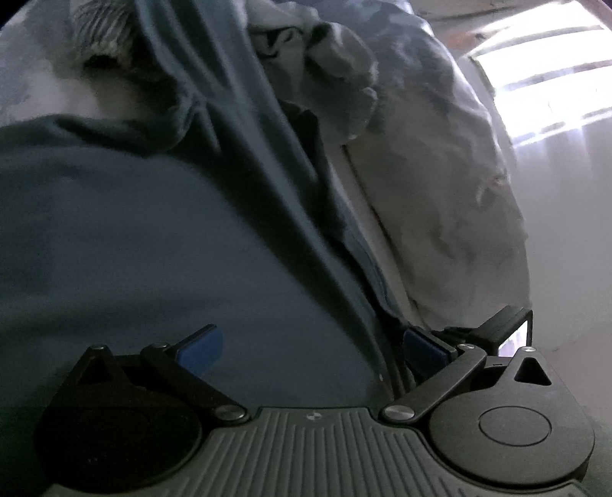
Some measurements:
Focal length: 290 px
(1) What distance separates pixel (485,364) from the camera?
Solution: 8.4 cm
(2) Verify: pixel (251,471) has smaller depth from the camera than pixel (183,133). Return a boolean.
Solution: True
(3) From the camera's point of view, which is nearer: pixel (226,416) or pixel (251,205)?
Solution: Pixel (226,416)
(4) From the viewpoint of this shot, is pixel (246,281) under 40 cm away? Return a boolean.
Solution: True
